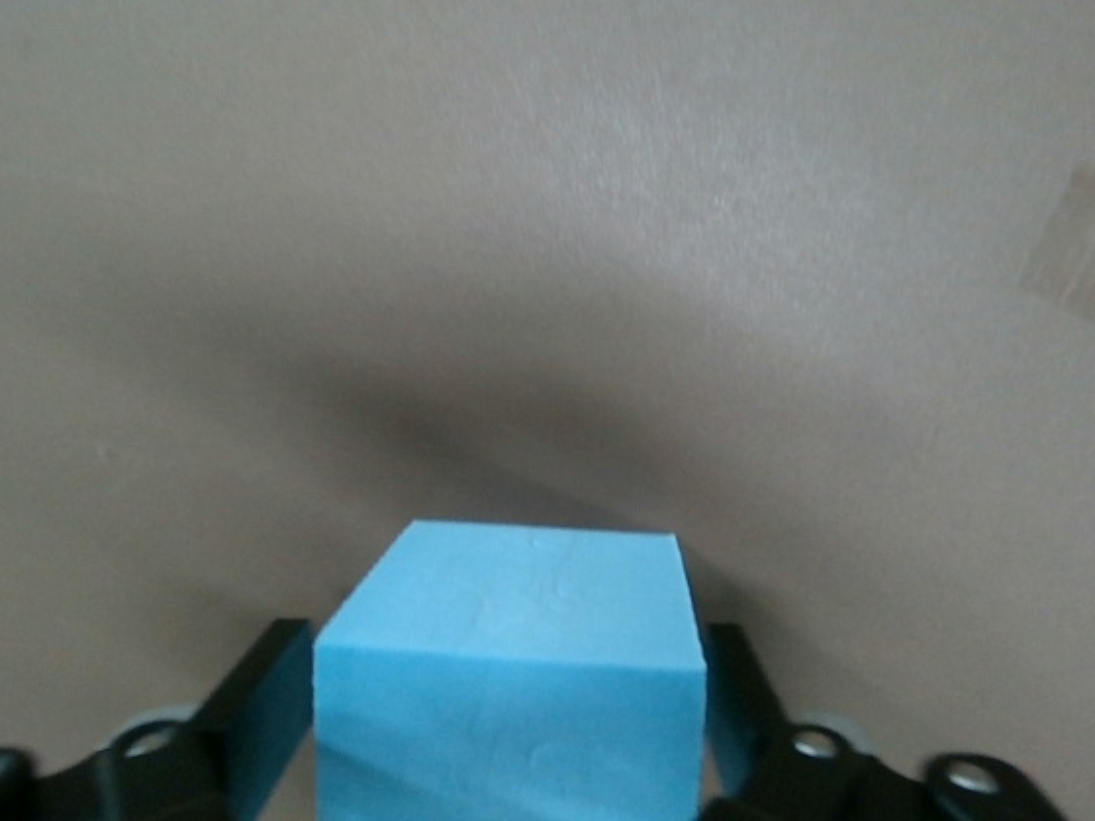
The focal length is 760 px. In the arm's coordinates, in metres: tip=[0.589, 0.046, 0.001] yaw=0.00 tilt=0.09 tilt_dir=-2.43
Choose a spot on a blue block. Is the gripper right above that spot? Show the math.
Blue block: at (514, 675)
Spot straight below the gripper: (508, 646)
Offset right in the image ~ 0.006 m
Offset up in the image ~ 0.018 m (measured parallel to the ground, though from here the point appears below the landing spot)
Image right, in the arm's axes = (cos(yaw), sin(yaw)) = (cos(0.00), sin(0.00)) = (1.000, 0.000)
Image up, in the arm's axes = (-sin(yaw), cos(yaw)) = (0.000, 1.000)
Move = offset right * image right + offset up * image up = 0.006 * (1.000, 0.000) + 0.018 * (0.000, 1.000) = (0.006, 0.018) m
Target = tip + move = (0.589, 0.046) + (0.006, 0.018) = (0.595, 0.064) m
Distance to move = sqrt(0.006**2 + 0.018**2) = 0.019 m
Lined up (within 0.02 m)? 0.019 < 0.02, so yes
